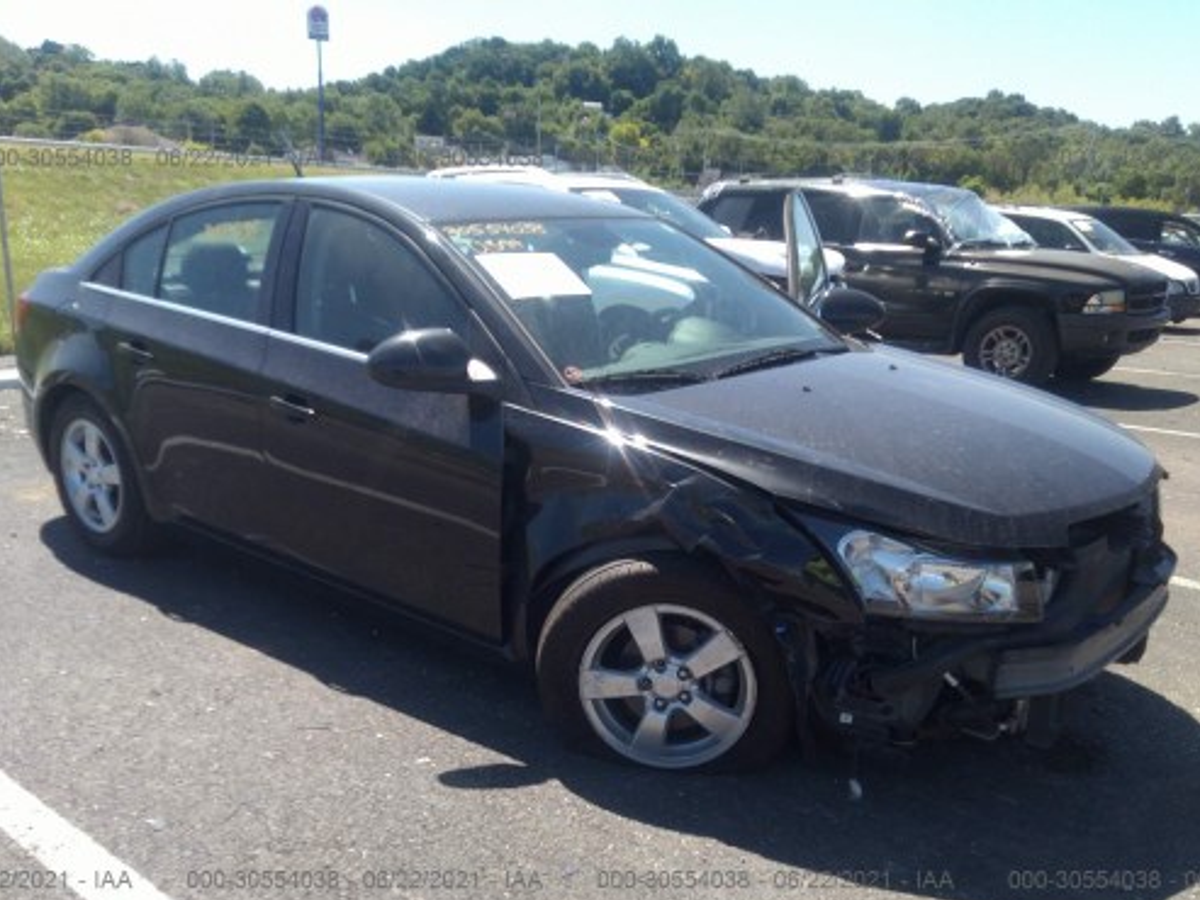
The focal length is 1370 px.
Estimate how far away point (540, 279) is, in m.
4.473
